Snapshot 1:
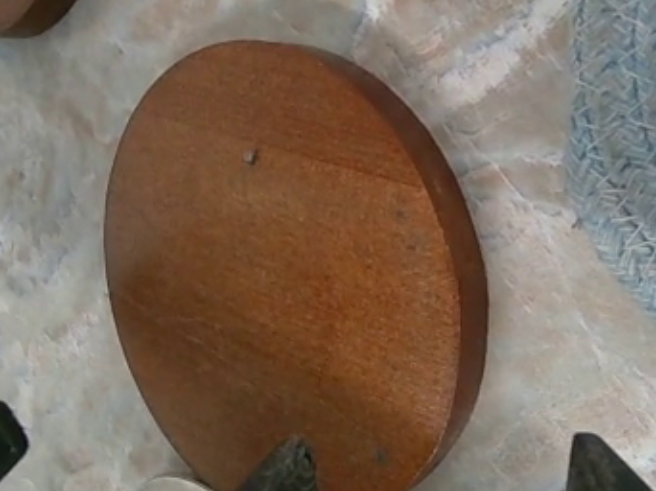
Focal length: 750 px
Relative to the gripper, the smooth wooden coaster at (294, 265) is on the left.
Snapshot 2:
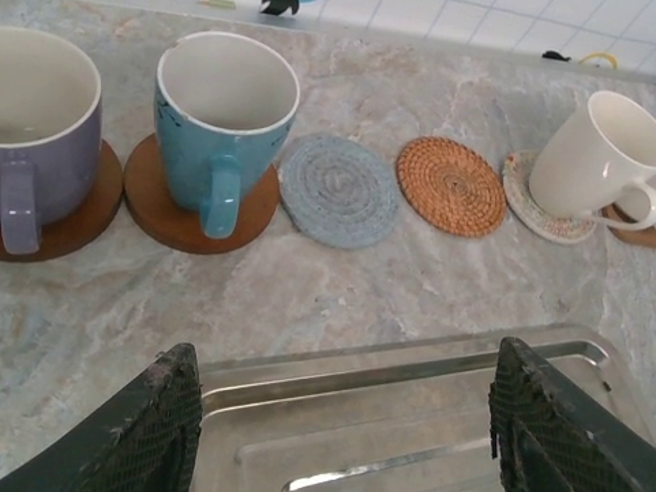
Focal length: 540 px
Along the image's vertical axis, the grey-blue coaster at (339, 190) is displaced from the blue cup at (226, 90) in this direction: down.
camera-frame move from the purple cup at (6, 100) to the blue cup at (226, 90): 5.2 in to the right, 0.4 in up and 0.9 in forward
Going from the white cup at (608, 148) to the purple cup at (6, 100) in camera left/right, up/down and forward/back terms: 16.2 in to the left, 0.9 in up and 3.5 in back.
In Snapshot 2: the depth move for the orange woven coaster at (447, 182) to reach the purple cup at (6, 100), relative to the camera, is closer
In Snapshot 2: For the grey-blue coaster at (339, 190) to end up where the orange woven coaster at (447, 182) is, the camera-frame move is 3.8 in to the right, 0.2 in up and 1.9 in forward.
